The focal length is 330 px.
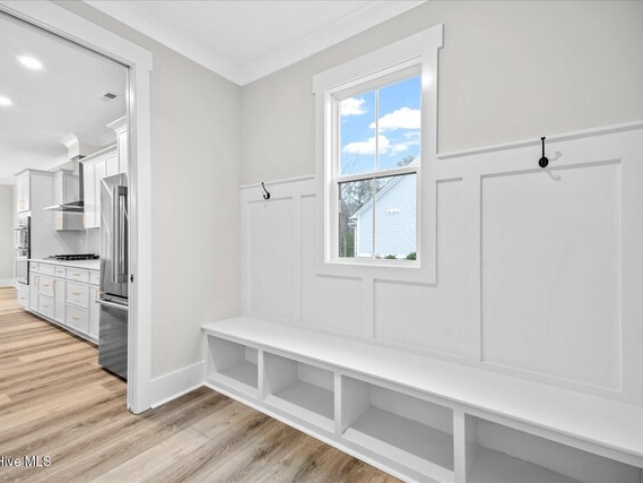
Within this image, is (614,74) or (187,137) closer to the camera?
(614,74)

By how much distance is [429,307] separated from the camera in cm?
198

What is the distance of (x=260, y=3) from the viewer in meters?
2.13

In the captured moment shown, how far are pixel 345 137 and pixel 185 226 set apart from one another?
4.65ft

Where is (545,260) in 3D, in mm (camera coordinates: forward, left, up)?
(1656, -1107, -95)

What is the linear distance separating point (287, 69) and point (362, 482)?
2.84 m

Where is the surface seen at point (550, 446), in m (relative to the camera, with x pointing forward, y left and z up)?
(1.62, -1.11, -0.99)

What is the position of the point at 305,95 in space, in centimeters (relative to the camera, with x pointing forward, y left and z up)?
(255, 13, 114)

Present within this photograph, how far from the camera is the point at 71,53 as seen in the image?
2598mm

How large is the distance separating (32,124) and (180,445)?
15.5ft

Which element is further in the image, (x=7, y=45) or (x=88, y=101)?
(x=88, y=101)

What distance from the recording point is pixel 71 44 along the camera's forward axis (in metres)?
1.93

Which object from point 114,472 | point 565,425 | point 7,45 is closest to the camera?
point 565,425

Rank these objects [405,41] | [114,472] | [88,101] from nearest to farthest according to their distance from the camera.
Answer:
[114,472] < [405,41] < [88,101]

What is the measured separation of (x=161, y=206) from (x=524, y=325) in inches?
95.4

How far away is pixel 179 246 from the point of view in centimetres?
248

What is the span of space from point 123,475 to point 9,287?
9076mm

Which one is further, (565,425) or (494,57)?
(494,57)

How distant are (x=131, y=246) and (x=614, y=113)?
2805 millimetres

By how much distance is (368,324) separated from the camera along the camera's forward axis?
2208 millimetres

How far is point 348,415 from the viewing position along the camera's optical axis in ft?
6.33

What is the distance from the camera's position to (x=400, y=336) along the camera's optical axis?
2.09 m

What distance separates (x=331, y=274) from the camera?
2391mm
